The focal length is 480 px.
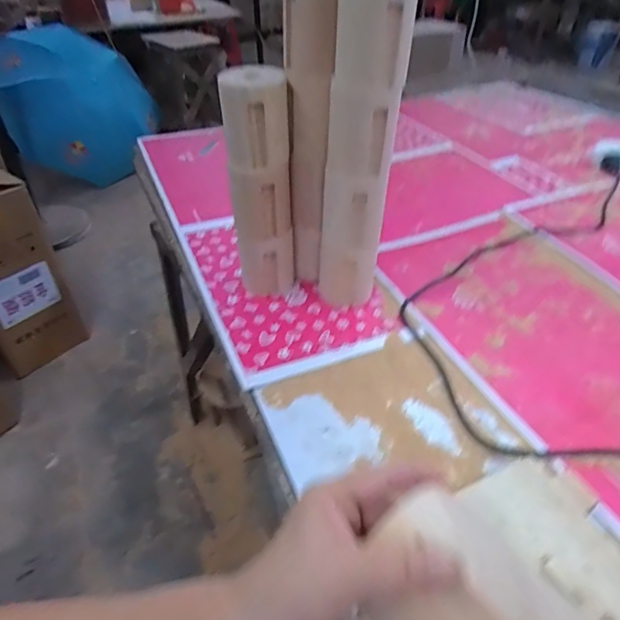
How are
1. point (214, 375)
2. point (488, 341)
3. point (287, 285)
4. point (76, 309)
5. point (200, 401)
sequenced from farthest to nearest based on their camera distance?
point (76, 309) > point (200, 401) > point (214, 375) > point (287, 285) > point (488, 341)

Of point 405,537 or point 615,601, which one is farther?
point 615,601

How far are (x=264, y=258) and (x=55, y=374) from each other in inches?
47.25

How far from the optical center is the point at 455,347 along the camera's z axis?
634mm

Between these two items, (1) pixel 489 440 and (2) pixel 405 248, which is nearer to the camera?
(1) pixel 489 440

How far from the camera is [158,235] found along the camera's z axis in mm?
1042

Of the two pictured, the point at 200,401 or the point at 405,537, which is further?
the point at 200,401

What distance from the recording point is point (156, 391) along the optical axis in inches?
57.46

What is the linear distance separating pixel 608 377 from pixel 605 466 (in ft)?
0.477

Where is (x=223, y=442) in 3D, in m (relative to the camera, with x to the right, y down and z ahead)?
(-0.235, 0.359, 1.294)

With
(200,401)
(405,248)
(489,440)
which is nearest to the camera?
(489,440)

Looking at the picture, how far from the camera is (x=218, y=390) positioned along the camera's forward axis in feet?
4.066

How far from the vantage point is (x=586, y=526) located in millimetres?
418

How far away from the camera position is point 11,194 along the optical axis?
1287mm

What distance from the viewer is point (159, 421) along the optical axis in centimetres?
138.9

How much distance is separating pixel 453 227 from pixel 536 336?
11.06 inches

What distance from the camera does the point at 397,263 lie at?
77.2 cm

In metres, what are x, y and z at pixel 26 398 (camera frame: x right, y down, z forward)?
(-0.862, 0.269, 1.446)

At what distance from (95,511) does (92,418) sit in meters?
0.297

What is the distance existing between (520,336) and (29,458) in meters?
1.292

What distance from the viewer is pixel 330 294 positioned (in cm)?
70.2

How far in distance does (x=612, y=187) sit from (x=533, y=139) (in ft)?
1.013

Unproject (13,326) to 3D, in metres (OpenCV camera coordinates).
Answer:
(-0.885, 0.050, 1.419)
